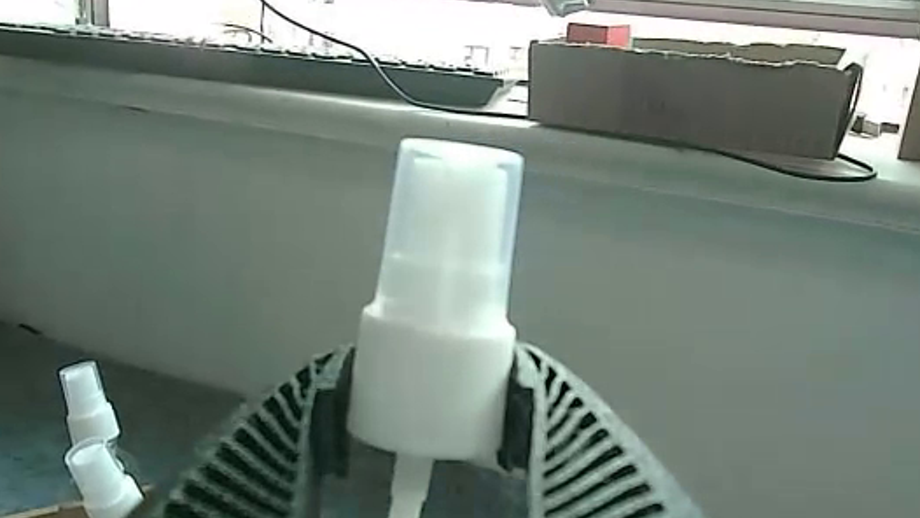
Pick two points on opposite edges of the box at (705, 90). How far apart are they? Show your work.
Real size ≈ 17.5 cm
Edges: (531, 74), (851, 105)
Size in pixels = √((851 − 531)² + (105 − 74)²) = 321 px
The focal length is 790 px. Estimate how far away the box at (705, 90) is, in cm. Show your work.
Distance from the camera = focal length × real size ÷ size in pixels = 790 × 17.5 ÷ 321 = 43.1 cm
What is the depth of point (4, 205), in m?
0.738
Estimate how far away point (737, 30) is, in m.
0.838
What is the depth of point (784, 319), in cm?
48.3
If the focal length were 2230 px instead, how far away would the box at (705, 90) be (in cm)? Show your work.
Distance from the camera = focal length × real size ÷ size in pixels = 2230 × 17.5 ÷ 321 = 121.6 cm
